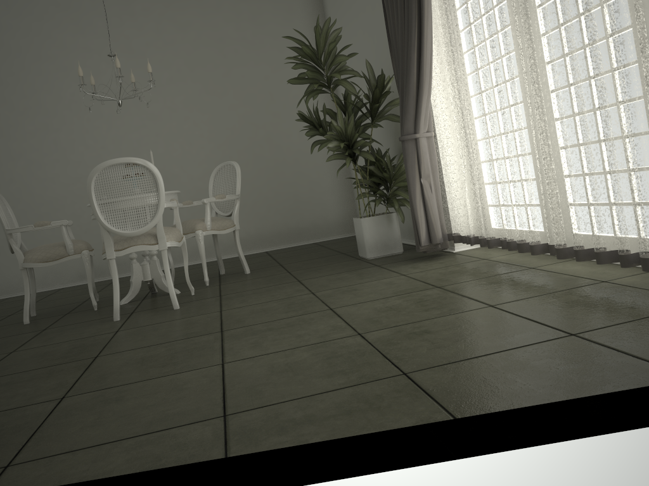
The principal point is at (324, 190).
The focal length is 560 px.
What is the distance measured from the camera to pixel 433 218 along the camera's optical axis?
13.5 feet

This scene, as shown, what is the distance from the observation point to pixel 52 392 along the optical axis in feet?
7.43

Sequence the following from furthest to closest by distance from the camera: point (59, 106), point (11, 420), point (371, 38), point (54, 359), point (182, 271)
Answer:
point (59, 106), point (182, 271), point (371, 38), point (54, 359), point (11, 420)

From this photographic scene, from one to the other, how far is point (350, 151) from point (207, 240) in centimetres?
303

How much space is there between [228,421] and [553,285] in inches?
69.8

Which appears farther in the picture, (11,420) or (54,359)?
(54,359)

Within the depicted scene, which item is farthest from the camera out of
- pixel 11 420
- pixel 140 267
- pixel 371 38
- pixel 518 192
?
pixel 371 38

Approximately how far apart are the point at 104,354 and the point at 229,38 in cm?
509

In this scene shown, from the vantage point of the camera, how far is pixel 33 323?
4.22 meters

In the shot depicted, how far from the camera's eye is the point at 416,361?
1922mm

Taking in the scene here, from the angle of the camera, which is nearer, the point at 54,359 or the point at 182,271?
the point at 54,359

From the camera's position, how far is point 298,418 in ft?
5.23

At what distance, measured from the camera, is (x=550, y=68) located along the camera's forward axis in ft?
8.82

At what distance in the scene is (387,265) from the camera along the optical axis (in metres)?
4.23

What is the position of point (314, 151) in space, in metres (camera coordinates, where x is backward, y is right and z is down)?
(-7.25, -0.13, -0.50)

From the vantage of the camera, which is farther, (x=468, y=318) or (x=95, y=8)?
(x=95, y=8)

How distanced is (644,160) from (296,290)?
226 cm

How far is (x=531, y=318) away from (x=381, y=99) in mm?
2658

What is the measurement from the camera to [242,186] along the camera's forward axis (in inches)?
278

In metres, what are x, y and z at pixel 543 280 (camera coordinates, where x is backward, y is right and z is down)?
(-2.85, 1.12, 0.46)

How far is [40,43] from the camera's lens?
6.67 m

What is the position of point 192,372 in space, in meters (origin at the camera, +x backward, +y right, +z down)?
(-2.23, -0.52, 0.73)

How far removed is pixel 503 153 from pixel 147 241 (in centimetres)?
238
